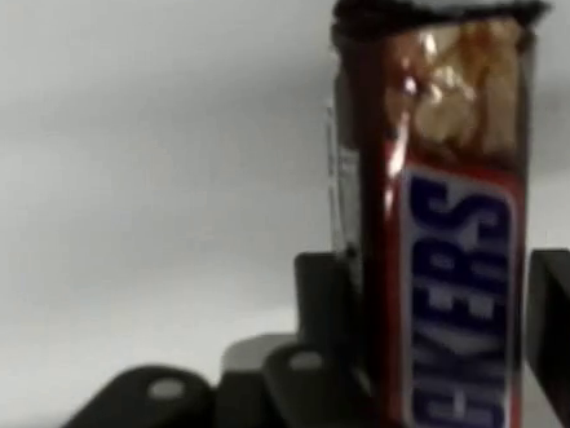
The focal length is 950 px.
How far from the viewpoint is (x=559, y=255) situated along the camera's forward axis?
16.2 cm

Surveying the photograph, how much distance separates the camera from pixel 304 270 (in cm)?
15.7

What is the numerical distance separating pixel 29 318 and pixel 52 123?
0.087 m

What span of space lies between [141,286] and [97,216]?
3.8 centimetres

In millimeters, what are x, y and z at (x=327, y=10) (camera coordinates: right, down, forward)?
(8, -36, 170)

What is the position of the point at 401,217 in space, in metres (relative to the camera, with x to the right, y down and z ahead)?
(0.018, 0.001, 0.145)

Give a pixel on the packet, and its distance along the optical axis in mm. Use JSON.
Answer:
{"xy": [460, 272], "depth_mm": 149}

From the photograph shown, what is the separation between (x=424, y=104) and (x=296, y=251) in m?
0.109

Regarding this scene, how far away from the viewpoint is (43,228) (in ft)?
0.709

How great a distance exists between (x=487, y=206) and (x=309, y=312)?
0.104 ft

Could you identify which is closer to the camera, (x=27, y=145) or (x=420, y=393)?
(x=420, y=393)

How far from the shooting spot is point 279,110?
7.61 inches

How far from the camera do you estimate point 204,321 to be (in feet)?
0.903

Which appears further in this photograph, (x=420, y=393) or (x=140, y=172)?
(x=140, y=172)

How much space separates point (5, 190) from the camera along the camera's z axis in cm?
20.0

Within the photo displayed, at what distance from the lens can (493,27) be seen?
140 millimetres

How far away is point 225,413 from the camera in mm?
123
